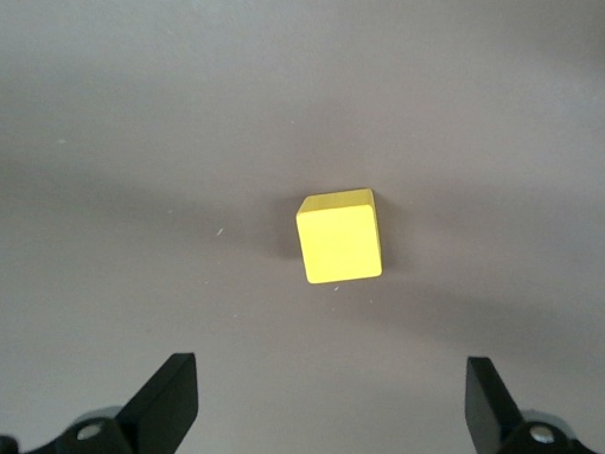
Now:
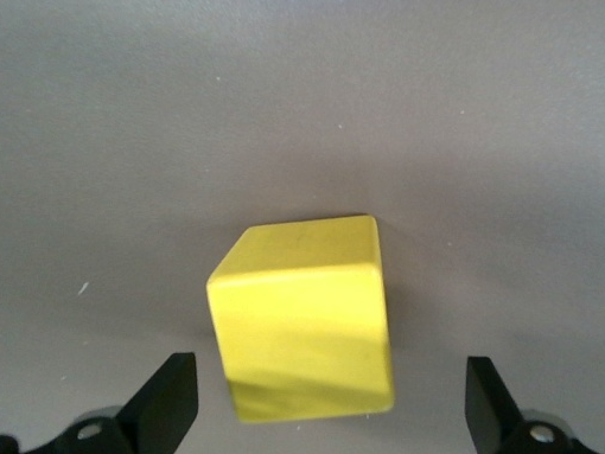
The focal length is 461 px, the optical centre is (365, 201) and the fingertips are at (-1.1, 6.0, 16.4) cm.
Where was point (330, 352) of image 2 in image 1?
[351, 248]
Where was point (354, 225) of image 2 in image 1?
[361, 192]
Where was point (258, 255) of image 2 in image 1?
[316, 204]
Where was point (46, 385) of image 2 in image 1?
[197, 287]
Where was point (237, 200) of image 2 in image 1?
[302, 183]
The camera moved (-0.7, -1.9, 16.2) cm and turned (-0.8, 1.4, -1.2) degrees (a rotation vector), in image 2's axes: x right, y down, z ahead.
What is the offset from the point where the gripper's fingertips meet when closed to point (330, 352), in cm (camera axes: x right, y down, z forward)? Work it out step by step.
Same point in image 1: (351, 248)
Lens distortion: small
Without the rotation = (351, 248) rotated by (0.8, -1.4, 1.2) degrees = (339, 241)
Parallax in y = 241 − 352 = -111 px
Pixels from centre = 241 − 201 = 40 px
Depth = (focal length × move down − pixels from centre × move ahead) / parallax = (461 × (-1.9) − 40 × 16.2) / (-111) = (-875.9 − 648) / (-111) = -1523.9 / (-111) = 13.7 cm
Right of the camera = (x − centre x) × depth / focal length = (330 − 365) × 13.7 / 461 = -1.0 cm
Down from the camera = (y − centre y) × depth / focal length = (352 − 201) × 13.7 / 461 = 4.5 cm
Offset = (right, down, depth) − fingertips = (-1.0, 4.5, 13.7) − (-1.1, 6.0, 16.4) = (0.1, -1.5, -2.7) cm
Would the fingertips close on that exact spot? maybe
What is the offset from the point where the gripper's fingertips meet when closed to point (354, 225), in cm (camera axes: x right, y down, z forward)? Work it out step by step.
Same point in image 1: (361, 192)
Lens distortion: small
Without the rotation = (361, 192) rotated by (0.8, -1.4, 1.2) degrees = (350, 185)
Parallax in y = 185 − 225 = -40 px
Pixels from centre = 185 − 201 = -16 px
Depth = (focal length × move down − pixels from centre × move ahead) / parallax = (461 × (-1.9) − (-16) × 16.2) / (-40) = (-875.9 − (-259.2)) / (-40) = -616.7 / (-40) = 15.4 cm
Right of the camera = (x − centre x) × depth / focal length = (354 − 365) × 15.4 / 461 = -0.4 cm
Down from the camera = (y − centre y) × depth / focal length = (225 − 201) × 15.4 / 461 = 0.8 cm
Offset = (right, down, depth) − fingertips = (-0.4, 0.8, 15.4) − (-1.1, 6.0, 16.4) = (0.7, -5.2, -1.0) cm
Would the fingertips close on that exact spot? no
